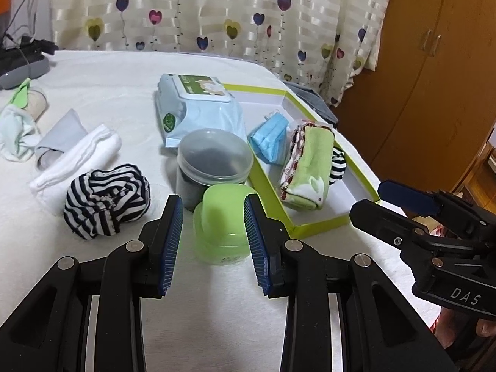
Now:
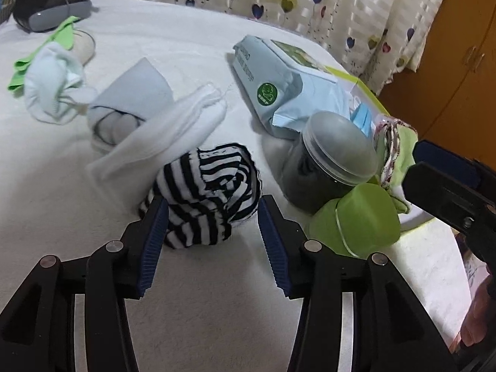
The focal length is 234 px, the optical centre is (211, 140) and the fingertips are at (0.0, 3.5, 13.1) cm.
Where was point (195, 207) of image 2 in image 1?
[92, 208]
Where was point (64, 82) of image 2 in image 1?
[21, 131]
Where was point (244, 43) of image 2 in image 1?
[160, 81]
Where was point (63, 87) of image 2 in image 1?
[20, 135]
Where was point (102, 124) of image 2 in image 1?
[42, 159]
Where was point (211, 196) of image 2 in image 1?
[100, 199]
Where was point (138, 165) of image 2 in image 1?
[56, 184]
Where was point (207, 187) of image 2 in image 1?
[95, 193]
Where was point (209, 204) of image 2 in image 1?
[101, 206]
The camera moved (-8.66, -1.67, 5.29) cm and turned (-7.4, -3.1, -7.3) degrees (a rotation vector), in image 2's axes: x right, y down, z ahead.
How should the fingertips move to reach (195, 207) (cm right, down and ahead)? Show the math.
Match in image 1: (92, 208)
Lens distortion: too large to triangulate
Depth by eye: about 13.0 cm
Right of the camera: about -0.9 cm
Down from the camera: about 3.9 cm
From the fingertips = (right, down, depth) - fingertips = (-0.9, 3.9, 13.0) - (0.0, 3.5, 13.1) = (-0.9, 0.4, -0.1) cm
If I closed now, would that point be between the fingertips? yes
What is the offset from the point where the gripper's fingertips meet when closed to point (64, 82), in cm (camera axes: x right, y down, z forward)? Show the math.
Match in image 1: (21, 131)
Lens distortion: too large to triangulate
Depth by eye: about 16.0 cm
Right of the camera: about -12.1 cm
Down from the camera: about -4.8 cm
From the fingertips = (right, down, depth) - fingertips = (-12.1, -4.8, 16.0) - (0.0, 3.5, 13.1) = (-12.1, -8.3, 2.9) cm
If I closed now, would that point be between the fingertips? no
